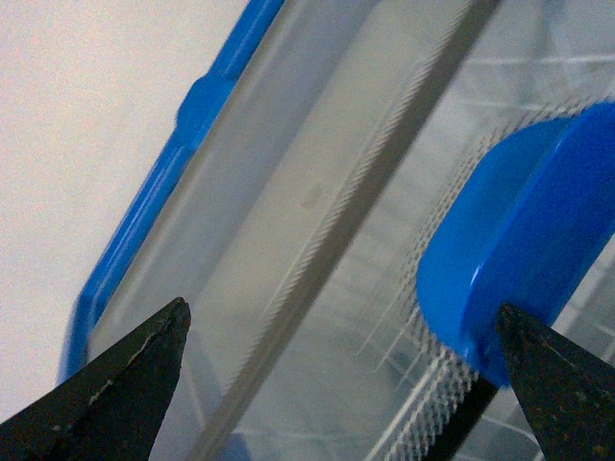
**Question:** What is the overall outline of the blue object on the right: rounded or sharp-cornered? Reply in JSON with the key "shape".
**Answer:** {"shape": "rounded"}

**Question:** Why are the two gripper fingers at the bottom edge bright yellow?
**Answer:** They aren't yellow; they're black.

**Question:** Ranking the spot at pixel (528, 231) and the spot at (140, 76) by distance from the camera, which comes out farther?
**Answer:** spot at (140, 76)

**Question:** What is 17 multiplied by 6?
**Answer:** 17 multiplied by 6 is 102.

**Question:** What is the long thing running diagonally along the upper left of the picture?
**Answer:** It is a blue strip that looks like the rim of a clear container.

